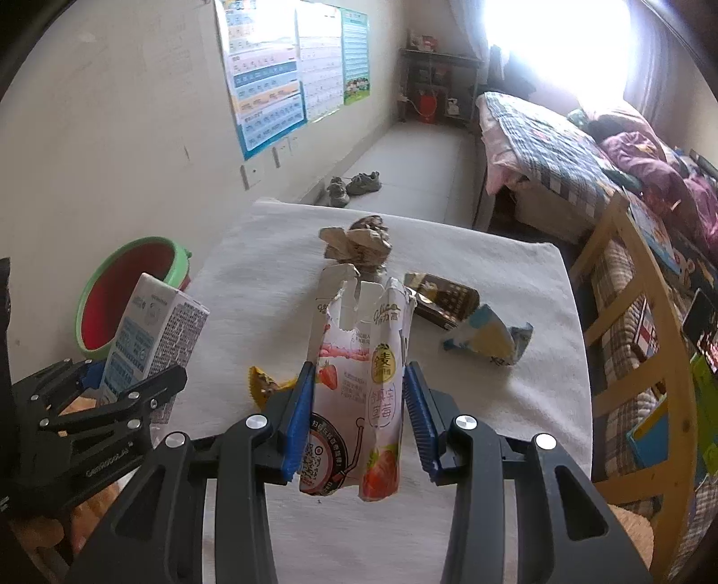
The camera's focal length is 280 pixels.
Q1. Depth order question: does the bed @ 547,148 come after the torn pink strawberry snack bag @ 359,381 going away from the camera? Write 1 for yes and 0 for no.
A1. 1

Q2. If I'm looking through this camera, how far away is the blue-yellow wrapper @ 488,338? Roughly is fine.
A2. 24 cm

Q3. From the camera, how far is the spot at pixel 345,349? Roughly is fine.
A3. 11 cm

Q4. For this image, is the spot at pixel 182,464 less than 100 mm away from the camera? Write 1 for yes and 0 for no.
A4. 1

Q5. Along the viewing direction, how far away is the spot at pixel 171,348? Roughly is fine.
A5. 14 cm

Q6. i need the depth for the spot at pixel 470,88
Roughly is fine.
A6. 181 cm

